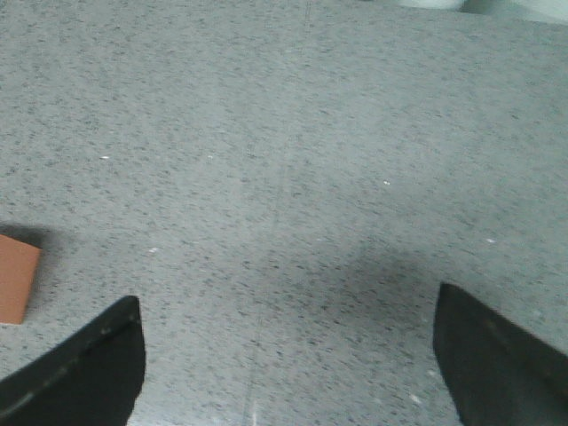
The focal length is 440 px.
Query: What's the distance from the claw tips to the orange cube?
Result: about 0.290 m
